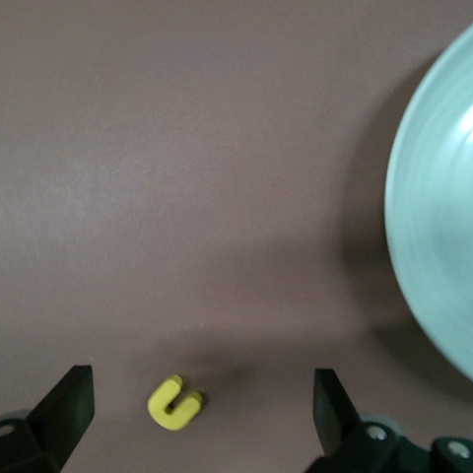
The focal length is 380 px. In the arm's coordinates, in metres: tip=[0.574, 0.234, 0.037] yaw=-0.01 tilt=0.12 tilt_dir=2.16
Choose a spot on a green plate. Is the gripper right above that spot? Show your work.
Green plate: at (464, 194)
Spot straight below the gripper: (216, 346)
Offset right in the image: about 0.127 m
Offset up in the image: about 0.078 m
Image right, in the arm's axes = (cos(yaw), sin(yaw)) = (cos(-0.01), sin(-0.01)) = (1.000, -0.010)
Image up, in the arm's axes = (-sin(yaw), cos(yaw)) = (0.010, 1.000)
Move = offset right * image right + offset up * image up = 0.127 * (1.000, -0.010) + 0.078 * (0.010, 1.000) = (0.128, 0.077) m
New position = tip + move = (0.574, 0.234) + (0.128, 0.077) = (0.702, 0.311) m
Length of the move = sqrt(0.128^2 + 0.077^2) = 0.149 m
Lined up (within 0.02 m)? 0.149 >= 0.02, so no
